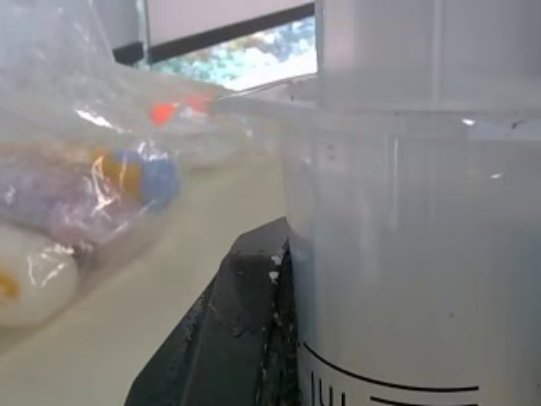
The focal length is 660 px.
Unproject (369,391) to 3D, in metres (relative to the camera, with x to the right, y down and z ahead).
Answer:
(0.011, 0.022, 0.075)

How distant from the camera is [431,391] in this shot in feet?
0.24

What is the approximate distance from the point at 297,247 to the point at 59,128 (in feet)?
1.03

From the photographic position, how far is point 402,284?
0.07 metres

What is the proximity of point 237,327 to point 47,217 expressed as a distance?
0.26 meters

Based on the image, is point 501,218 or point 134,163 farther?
point 134,163

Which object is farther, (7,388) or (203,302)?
(7,388)

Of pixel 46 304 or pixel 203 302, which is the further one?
pixel 46 304

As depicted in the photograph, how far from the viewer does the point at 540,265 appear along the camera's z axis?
7.0cm

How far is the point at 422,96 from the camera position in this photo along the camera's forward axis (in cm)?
6.8

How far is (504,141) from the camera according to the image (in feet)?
0.21

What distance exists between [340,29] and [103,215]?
0.870 ft

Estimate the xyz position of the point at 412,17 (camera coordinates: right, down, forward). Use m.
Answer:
(0.015, -0.019, 0.067)

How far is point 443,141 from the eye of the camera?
0.215 ft

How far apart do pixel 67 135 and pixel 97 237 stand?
7.6 centimetres

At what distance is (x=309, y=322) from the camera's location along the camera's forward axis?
0.08 m

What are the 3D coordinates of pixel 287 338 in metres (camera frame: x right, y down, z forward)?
(0.002, 0.016, 0.080)

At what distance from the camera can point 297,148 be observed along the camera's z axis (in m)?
0.08

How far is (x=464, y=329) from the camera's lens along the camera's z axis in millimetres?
70

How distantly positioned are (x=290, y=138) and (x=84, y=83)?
39.2cm

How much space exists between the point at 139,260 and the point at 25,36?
0.18 meters
